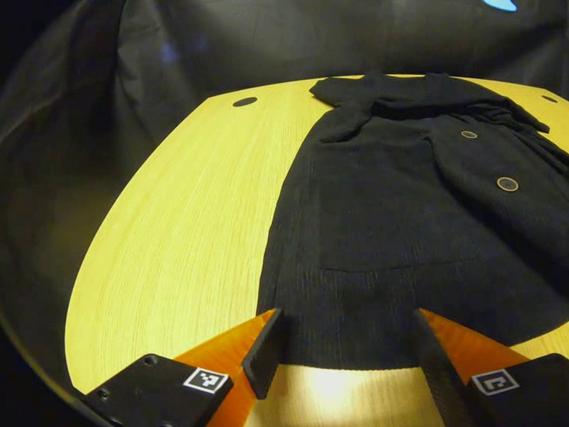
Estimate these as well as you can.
How far from the camera would you say the larger button seen at (507, 185) is? No need to be exact. Tell me briefly. 149 millimetres.
How far into the scene is the yellow wooden desk seen at (185, 239), counting from the camera? No need to be exact. Answer in a sentence. That's 210 millimetres.
Guess how far the surface at (349, 61) is from the lens. No need to be exact. Answer in a sentence. That's 588 millimetres.
